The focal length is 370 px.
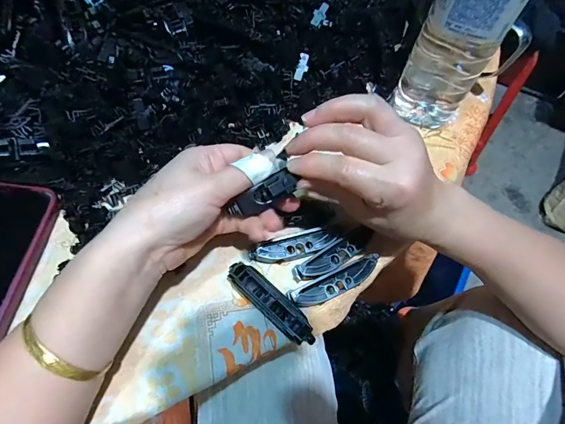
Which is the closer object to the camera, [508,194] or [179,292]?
[179,292]

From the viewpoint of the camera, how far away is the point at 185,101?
337 millimetres

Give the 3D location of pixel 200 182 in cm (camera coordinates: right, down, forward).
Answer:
(-5.0, -1.8, 22.4)

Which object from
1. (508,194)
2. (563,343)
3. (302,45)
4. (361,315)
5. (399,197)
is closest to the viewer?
(399,197)

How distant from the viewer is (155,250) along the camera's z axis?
21.9 cm

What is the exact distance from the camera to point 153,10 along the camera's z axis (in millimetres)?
355

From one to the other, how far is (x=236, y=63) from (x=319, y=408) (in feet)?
1.087

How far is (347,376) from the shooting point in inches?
38.69

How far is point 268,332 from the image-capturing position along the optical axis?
0.277 metres

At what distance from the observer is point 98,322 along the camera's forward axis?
8.23 inches

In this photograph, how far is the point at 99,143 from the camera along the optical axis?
1.029ft

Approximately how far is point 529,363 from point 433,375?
3.68 inches

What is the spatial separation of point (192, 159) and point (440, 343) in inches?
12.21

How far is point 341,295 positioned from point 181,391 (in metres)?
0.138

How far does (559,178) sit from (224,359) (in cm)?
145.4

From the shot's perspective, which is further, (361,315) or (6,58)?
(361,315)

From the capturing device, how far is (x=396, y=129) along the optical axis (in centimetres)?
22.5

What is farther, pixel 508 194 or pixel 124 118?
pixel 508 194

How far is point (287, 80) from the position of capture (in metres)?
0.358

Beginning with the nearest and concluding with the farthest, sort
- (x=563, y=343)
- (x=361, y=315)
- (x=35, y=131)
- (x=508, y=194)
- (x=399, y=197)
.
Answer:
(x=399, y=197) < (x=563, y=343) < (x=35, y=131) < (x=361, y=315) < (x=508, y=194)

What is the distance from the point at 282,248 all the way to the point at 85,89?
214 millimetres

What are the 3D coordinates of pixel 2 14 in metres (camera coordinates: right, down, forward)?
(-0.227, -0.160, 0.299)

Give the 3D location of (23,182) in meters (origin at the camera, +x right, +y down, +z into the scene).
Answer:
(-0.220, -0.025, 0.313)
